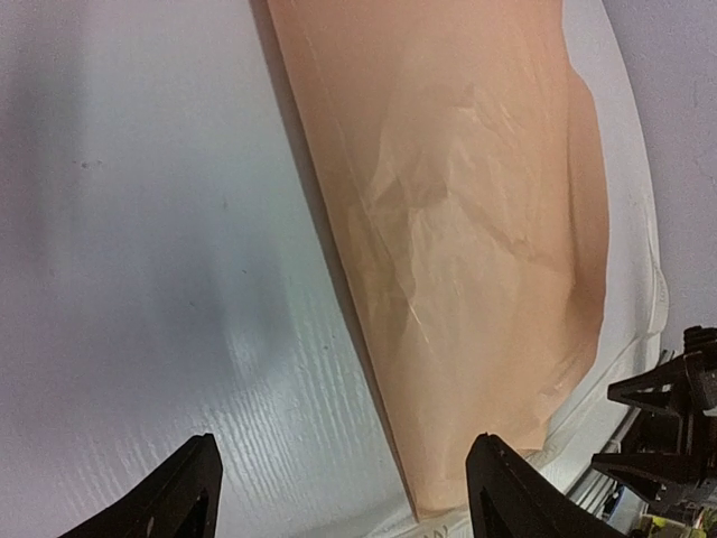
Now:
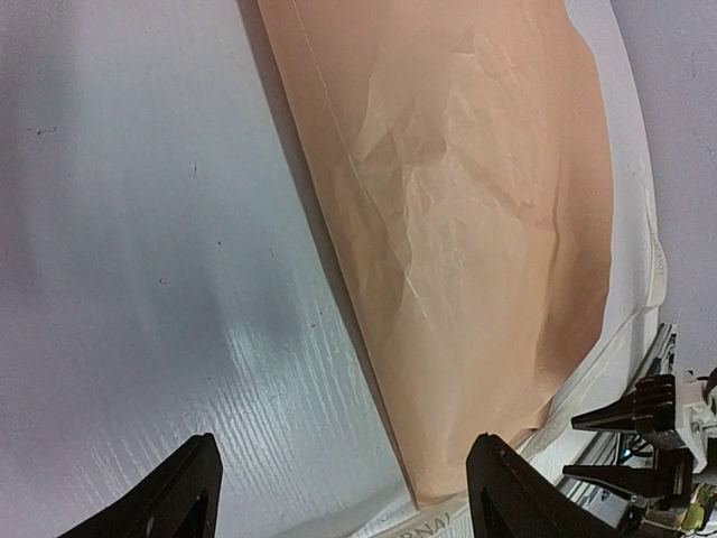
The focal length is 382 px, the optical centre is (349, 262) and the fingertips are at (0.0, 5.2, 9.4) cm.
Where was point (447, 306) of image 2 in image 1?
[447, 333]
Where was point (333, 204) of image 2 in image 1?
[347, 240]
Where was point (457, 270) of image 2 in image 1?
[456, 301]
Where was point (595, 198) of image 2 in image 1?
[590, 232]
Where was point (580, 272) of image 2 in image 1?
[574, 303]
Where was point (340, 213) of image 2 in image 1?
[352, 248]
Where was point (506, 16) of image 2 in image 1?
[504, 71]
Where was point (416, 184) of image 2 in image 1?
[420, 224]
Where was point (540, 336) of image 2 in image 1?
[535, 361]
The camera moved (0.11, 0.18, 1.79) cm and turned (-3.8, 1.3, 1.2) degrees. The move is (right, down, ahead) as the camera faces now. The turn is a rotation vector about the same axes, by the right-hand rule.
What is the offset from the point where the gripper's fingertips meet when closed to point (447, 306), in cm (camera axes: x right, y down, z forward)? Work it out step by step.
Same point in image 1: (447, 333)
Lens distortion: too large to triangulate
Depth ~ 14.2 cm
Right of the camera ~ 3.8 cm
Down from the camera ~ 1.7 cm
Offset = (right, down, depth) - fingertips = (3.8, 1.7, 14.2) - (0.0, 5.2, 9.4) = (3.8, -3.5, 4.8) cm
Between the fingers? no
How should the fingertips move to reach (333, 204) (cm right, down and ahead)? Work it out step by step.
Same point in image 1: (347, 240)
Lens distortion: small
With the camera's turn undone = (347, 240) rotated by (3.8, -1.3, -1.2) degrees = (338, 215)
Parallax in y = 215 - 204 = 11 px
Pixels from centre = 215 - 262 = -47 px
Depth = (focal length * move down - pixels from centre * move ahead) / parallax = (382 * 0.18 - (-47) * 1.79) / 11 = (68.76 - (-84.13)) / 11 = 152.89 / 11 = 13.9 cm
Right of the camera = (x - centre x) * depth / focal length = (333 - 349) * 13.9 / 382 = -0.6 cm
Down from the camera = (y - centre y) * depth / focal length = (204 - 262) * 13.9 / 382 = -2.1 cm
Offset = (right, down, depth) - fingertips = (-0.6, -2.1, 13.9) - (0.0, 5.2, 9.4) = (-0.6, -7.3, 4.5) cm
Between the fingers? no
